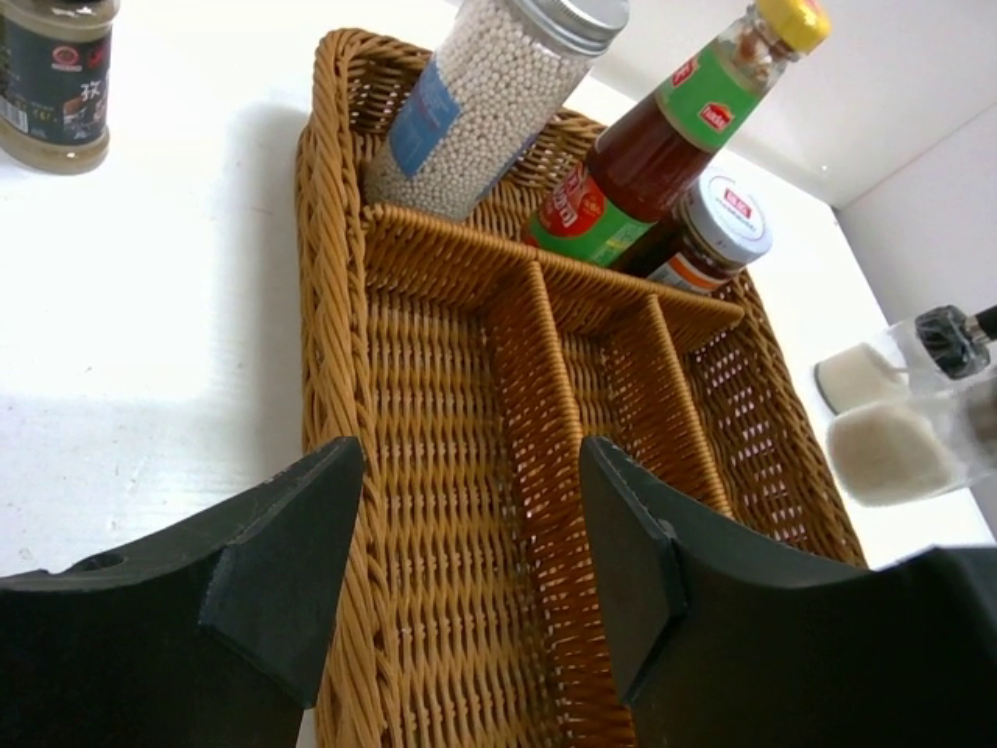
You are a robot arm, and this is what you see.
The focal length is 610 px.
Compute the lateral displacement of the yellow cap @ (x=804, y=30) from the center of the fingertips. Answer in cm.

Estimate: 13.1 cm to the right.

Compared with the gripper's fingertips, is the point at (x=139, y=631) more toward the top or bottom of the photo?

The point at (x=139, y=631) is closer to the bottom edge than the gripper's fingertips.

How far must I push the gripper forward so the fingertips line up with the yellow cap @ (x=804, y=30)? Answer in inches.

Approximately 7.0 in.

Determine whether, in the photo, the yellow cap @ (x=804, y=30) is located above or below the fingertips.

In the photo, the yellow cap @ (x=804, y=30) is above the fingertips.

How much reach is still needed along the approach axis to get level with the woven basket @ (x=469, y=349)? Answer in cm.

13.6 cm.

